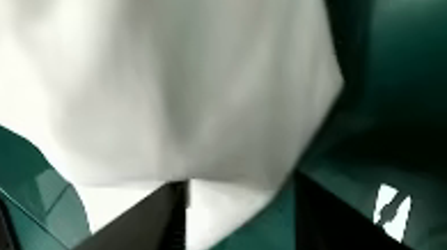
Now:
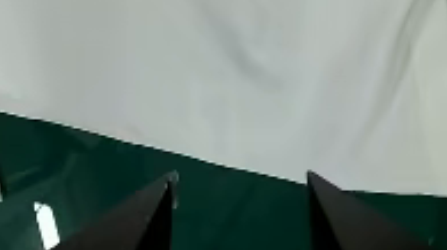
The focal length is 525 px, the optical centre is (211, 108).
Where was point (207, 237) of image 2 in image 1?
out of view
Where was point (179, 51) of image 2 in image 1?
out of view
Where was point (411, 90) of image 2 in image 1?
out of view
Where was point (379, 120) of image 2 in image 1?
out of view
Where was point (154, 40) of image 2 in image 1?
out of view
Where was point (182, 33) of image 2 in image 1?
out of view
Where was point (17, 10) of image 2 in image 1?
out of view
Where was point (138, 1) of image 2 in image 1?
out of view
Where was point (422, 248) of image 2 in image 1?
on the gripper
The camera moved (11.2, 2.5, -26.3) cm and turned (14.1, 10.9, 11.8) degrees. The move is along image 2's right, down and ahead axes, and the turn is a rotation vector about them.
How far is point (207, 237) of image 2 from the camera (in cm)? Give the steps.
Match in image 1: out of view, so can't triangulate
Estimated depth ≈ 41.8 cm
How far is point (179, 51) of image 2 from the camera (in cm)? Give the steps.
Match in image 1: out of view, so can't triangulate
Estimated depth ≈ 35.9 cm
